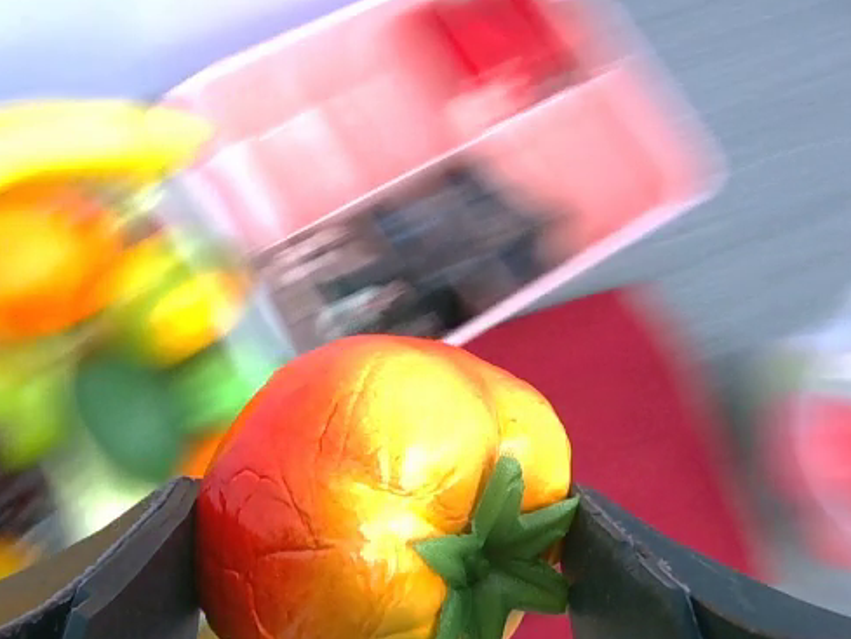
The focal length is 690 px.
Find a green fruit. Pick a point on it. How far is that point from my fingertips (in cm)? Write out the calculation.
Where the fingertips would meet: at (384, 493), depth ≈ 14.9 cm
Green fruit: at (126, 406), depth ≈ 34.7 cm
Ahead = object depth − fingertip depth = 34.7 − 14.9 = 19.8 cm
Right of the fingertips ≈ -13.6 cm
Down from the fingertips ≈ -2.0 cm
Distance = √(ahead² + right² + down²) = √(19.8² + (-13.6)² + (-2.0)²) = 24.1 cm
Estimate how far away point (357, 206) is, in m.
0.462
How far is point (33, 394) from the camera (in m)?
0.381
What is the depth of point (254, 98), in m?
0.482
